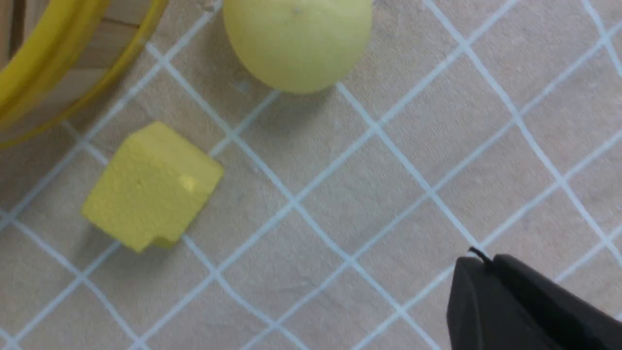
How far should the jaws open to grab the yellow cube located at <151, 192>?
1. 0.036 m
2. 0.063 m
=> 1
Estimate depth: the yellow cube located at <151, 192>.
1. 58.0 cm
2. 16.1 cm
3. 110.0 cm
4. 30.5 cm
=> 2
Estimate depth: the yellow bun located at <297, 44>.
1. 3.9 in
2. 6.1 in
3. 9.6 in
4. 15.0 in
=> 2
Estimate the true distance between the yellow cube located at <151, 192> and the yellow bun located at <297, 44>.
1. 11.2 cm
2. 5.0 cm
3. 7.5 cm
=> 3
